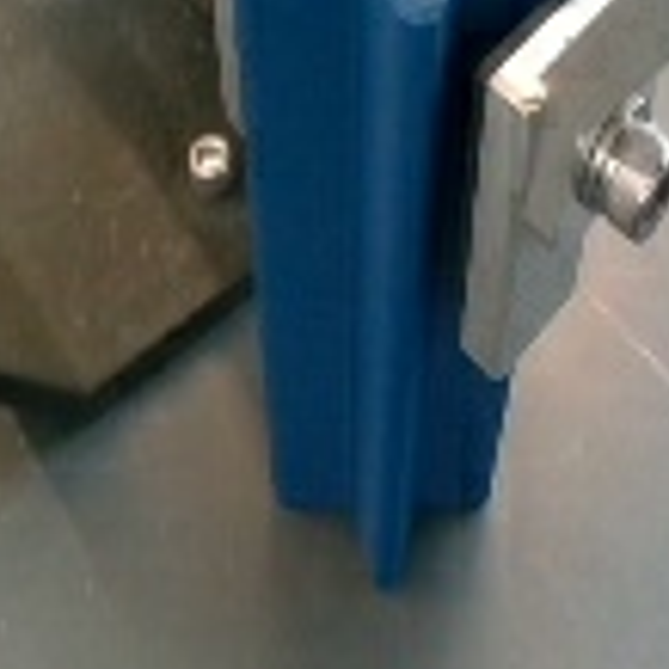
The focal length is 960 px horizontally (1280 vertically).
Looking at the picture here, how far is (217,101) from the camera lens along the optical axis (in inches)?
9.16

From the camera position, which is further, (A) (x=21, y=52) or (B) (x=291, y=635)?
(A) (x=21, y=52)

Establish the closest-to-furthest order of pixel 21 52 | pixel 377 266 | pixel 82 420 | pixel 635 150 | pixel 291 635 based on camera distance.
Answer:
pixel 635 150
pixel 377 266
pixel 291 635
pixel 82 420
pixel 21 52

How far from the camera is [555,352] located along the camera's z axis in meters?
0.206

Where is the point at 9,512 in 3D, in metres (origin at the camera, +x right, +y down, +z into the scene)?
(-0.064, 0.026, 0.189)

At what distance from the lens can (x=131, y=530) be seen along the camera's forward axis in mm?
187

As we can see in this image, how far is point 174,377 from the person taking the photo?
204mm

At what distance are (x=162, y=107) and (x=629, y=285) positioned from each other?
11.4 cm

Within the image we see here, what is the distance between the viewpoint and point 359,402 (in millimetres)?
156

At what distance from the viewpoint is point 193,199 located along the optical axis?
0.716 feet

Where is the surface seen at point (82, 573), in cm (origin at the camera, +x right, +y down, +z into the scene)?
(-4.8, 3.4, 18.2)

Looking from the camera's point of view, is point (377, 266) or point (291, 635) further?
point (291, 635)

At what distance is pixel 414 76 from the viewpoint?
10.9cm

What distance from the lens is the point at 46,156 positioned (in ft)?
0.737

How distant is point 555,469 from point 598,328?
3.0 cm

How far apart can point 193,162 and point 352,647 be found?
89 millimetres

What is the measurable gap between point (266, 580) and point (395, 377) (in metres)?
0.055

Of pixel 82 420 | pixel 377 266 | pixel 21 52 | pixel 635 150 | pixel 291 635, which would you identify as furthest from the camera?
pixel 21 52

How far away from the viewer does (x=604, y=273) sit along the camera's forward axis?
0.217 meters

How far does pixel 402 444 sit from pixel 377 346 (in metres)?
0.016

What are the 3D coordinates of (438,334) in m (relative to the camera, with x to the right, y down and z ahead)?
(0.016, 0.000, 0.145)

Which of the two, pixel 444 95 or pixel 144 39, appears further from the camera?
pixel 144 39

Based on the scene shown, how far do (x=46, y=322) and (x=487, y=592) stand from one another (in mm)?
100
